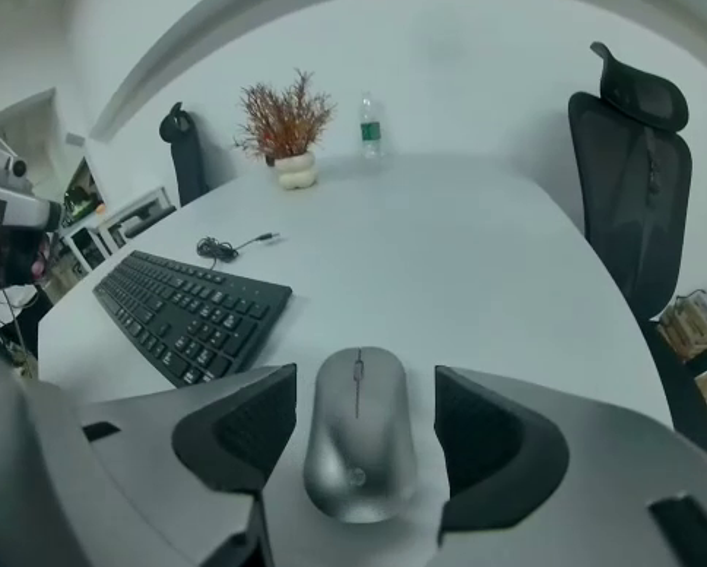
By my estimate, the spot at (224,162) is 38.1 in from the camera.
By my estimate, the spot at (387,231) is 11.8 in from the camera.
By my estimate, the spot at (216,78) is 26.2 in from the camera.
By my estimate, the spot at (419,330) is 7.0 in from the camera.
By my estimate, the spot at (295,227) is 13.8 in from the camera.
By my estimate, the spot at (557,243) is 9.1 in from the camera.
The distance separating the spot at (557,243) and the spot at (295,227) is roughly 15.5 in.
The spot at (379,430) appears at a camera distance of 4.2 in.
